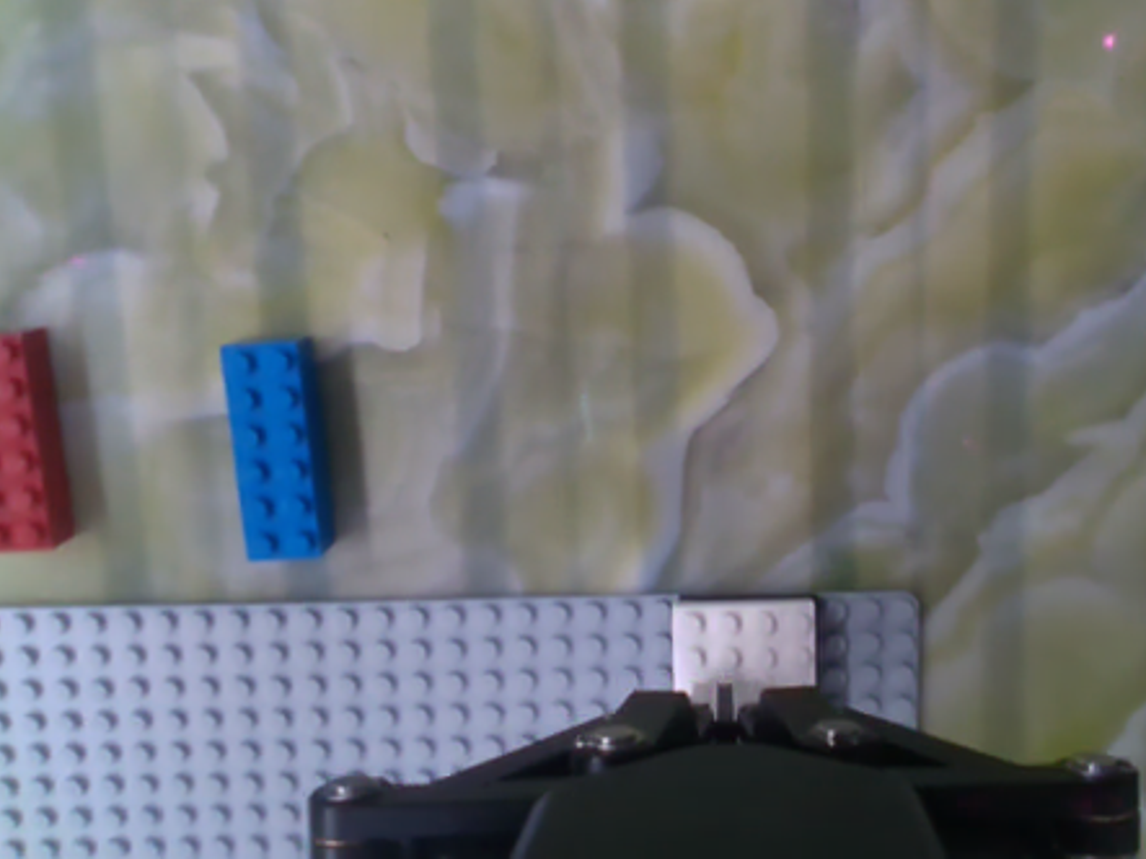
Someone behind the camera has a finger on the red block at [1, 363]. Should I tell them to slide it left or right to reach the blue brick at [283, 479]?
Right.

Plotting raw top-origin pixel (x, y) centers on a standard y-up chart, which point sits nearer the chart's top, the blue brick at [283, 479] or the grey baseplate?
The grey baseplate.

Which way would a fan aimed from the blue brick at [283, 479] at the red block at [1, 363] push the air, left or right as seen by the camera?
Left.

If you stood in front of the camera facing into its lens, which hand would be on the side of the grey baseplate: right or left?
Right.

